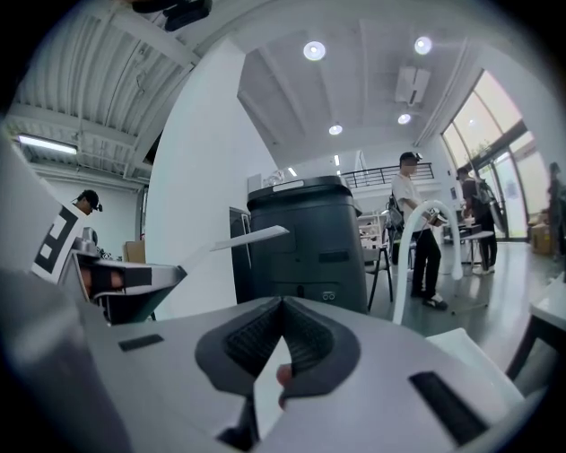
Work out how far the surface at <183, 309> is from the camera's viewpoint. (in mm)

Approx. 275 mm.

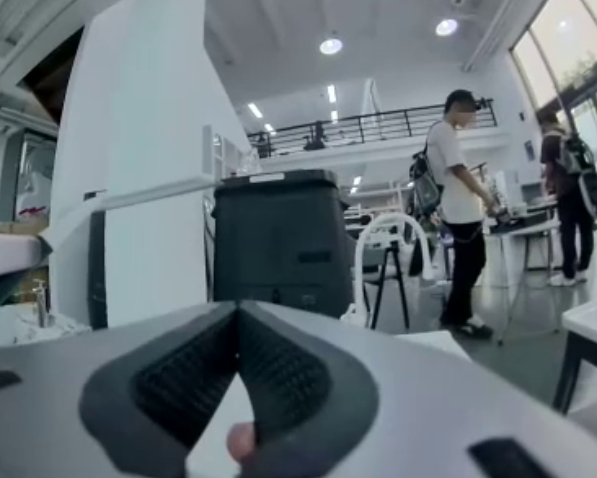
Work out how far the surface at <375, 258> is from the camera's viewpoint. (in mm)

Approx. 1731 mm.

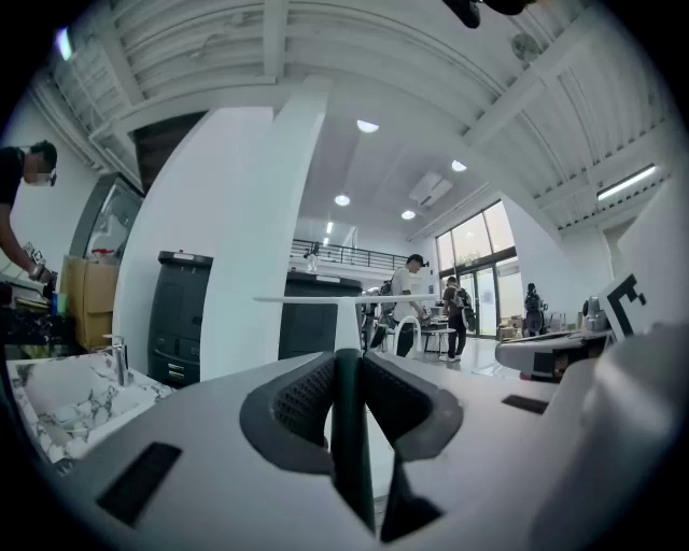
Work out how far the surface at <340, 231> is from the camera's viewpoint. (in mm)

Approx. 6408 mm.

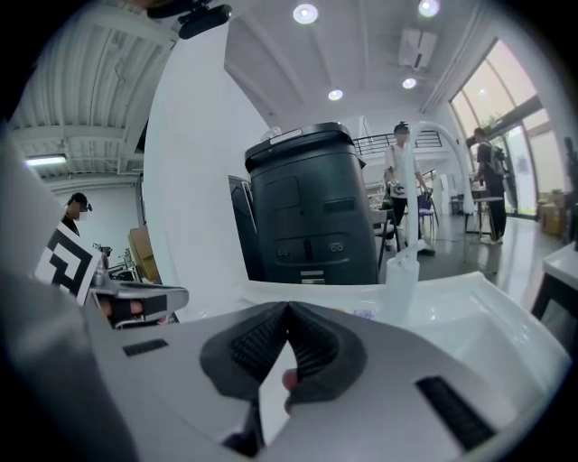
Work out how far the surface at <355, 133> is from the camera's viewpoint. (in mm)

Approx. 4337 mm.

